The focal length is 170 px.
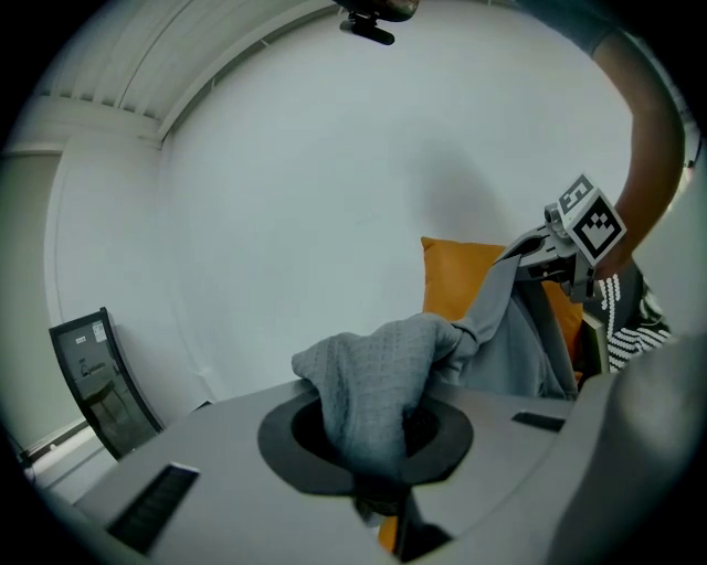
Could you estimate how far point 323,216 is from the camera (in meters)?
0.641

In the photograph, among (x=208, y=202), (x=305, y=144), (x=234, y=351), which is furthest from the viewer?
(x=234, y=351)

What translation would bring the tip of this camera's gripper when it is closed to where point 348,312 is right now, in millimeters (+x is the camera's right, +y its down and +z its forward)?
(-36, 72, 578)

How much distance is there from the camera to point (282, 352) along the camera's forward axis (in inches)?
33.28

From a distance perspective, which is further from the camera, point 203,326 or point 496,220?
point 203,326

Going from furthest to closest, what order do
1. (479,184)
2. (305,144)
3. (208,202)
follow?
(208,202) > (305,144) > (479,184)

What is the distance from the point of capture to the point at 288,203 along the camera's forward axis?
67.1 centimetres

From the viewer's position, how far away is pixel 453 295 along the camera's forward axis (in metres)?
0.388

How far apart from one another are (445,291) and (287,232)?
0.659 meters

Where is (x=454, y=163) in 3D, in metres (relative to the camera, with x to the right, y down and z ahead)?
(0.369, -0.444, 0.487)

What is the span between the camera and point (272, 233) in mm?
717

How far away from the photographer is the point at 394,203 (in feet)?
1.854

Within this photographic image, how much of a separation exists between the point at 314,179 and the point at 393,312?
642 millimetres

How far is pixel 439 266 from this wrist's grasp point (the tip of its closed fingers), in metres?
0.399

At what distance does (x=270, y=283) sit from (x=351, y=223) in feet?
1.622

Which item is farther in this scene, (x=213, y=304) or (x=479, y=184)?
(x=213, y=304)

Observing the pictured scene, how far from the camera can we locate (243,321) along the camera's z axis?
0.888 metres

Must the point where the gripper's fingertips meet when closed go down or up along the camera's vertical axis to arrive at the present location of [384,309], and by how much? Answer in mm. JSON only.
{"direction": "down", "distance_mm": 52}

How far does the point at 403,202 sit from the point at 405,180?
86 millimetres

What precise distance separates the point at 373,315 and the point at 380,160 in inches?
23.92

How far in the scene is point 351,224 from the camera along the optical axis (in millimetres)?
616

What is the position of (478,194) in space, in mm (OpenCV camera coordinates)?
(454, -325, 487)

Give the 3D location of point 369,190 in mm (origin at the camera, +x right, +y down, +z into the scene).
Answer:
(54, -349, 578)

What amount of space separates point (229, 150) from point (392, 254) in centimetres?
114.7

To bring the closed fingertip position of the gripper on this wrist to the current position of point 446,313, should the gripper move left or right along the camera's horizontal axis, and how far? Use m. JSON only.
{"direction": "right", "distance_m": 0.226}

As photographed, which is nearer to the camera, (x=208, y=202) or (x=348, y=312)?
(x=348, y=312)

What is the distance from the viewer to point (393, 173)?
545 mm
